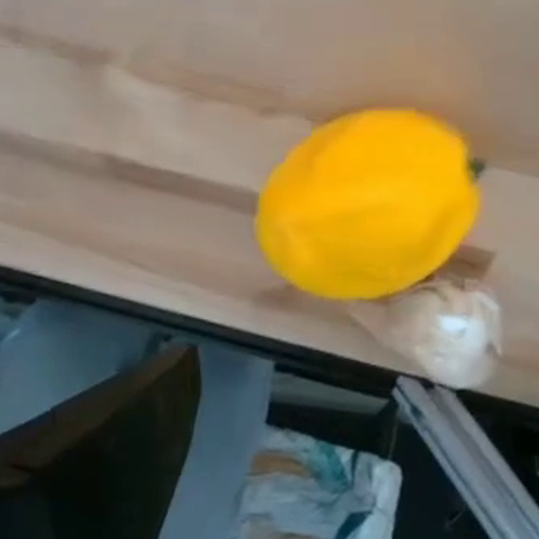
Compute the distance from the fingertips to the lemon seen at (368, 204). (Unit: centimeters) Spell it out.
Five centimetres

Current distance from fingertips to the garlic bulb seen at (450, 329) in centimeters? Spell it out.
Eight centimetres

